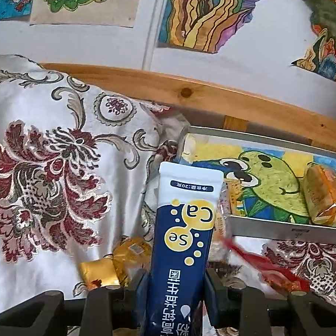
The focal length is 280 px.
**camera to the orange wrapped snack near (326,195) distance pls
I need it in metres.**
0.349

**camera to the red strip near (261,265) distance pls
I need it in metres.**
0.303

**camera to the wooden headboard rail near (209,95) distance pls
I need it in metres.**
0.522

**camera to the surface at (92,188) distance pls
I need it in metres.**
0.315

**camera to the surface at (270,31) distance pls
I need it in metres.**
0.523

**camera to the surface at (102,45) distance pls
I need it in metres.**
0.566

